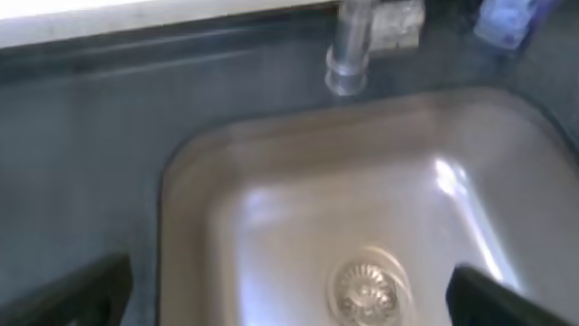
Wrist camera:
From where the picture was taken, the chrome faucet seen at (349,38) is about 33.4 centimeters away.
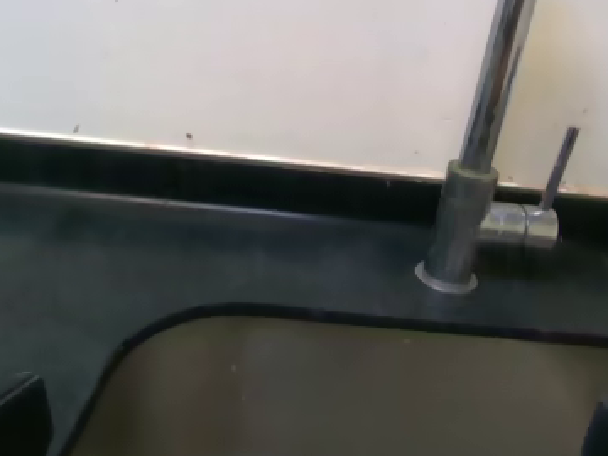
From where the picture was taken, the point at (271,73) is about 46.9 centimeters away.
